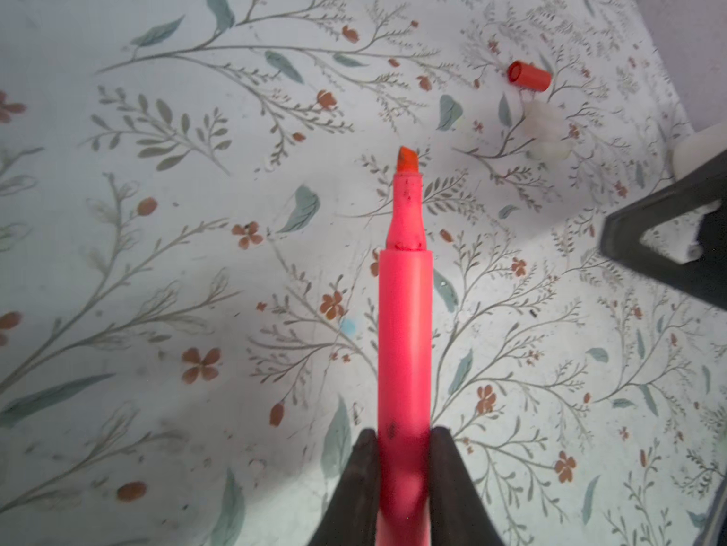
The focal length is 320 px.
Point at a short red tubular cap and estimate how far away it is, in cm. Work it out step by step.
Pixel: (529, 75)
Opposite edges: (507, 68), (550, 86)
Span in the image = sqrt((550 - 507)**2 + (86 - 68)**2) = 47 px
Actual span ~ 4.1 cm
Depth = focal length * actual span / span in the image = 320 * 4.1 / 47 = 27.9 cm
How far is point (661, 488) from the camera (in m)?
0.243
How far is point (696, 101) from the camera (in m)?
0.488
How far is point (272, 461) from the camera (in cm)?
13.2
